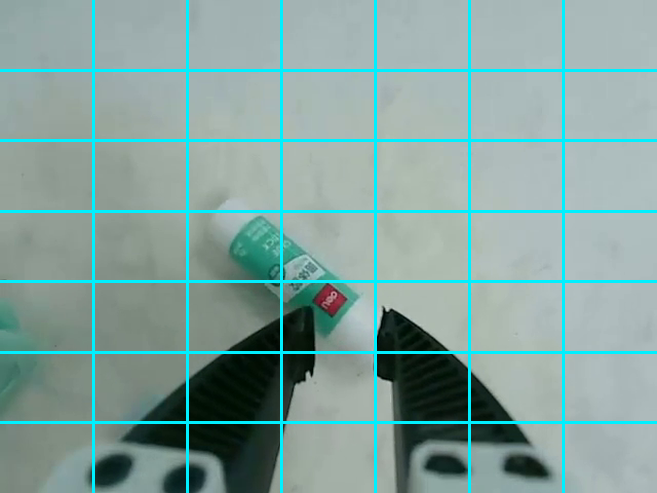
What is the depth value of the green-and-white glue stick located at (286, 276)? roughly 16.0cm
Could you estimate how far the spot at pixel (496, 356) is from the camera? roughly 18.5cm
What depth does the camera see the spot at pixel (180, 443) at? roughly 8.2cm
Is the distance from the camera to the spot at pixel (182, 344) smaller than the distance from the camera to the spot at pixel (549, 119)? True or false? true
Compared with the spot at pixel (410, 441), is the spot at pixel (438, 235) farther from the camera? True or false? true
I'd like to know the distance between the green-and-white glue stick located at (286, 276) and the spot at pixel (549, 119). roughly 14.5cm
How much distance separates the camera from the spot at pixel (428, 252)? roughly 19.3cm
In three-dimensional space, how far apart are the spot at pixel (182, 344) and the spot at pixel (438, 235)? roughly 11.1cm
